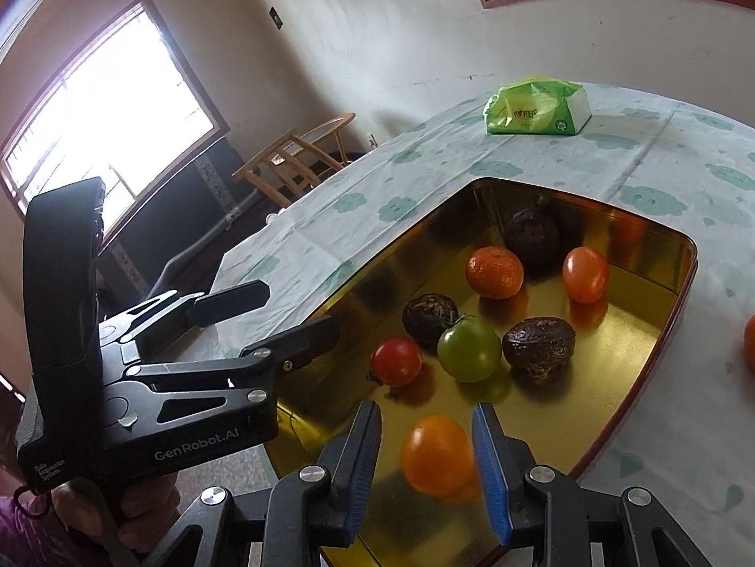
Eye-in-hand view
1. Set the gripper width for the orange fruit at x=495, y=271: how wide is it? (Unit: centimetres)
3.8
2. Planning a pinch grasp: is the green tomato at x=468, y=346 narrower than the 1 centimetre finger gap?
no
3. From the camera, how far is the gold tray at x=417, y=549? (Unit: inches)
5.5
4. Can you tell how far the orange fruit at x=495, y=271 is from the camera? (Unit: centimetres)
20.2
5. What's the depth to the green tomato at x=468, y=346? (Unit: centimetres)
17.3
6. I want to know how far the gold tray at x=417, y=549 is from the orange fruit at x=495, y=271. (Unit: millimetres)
166
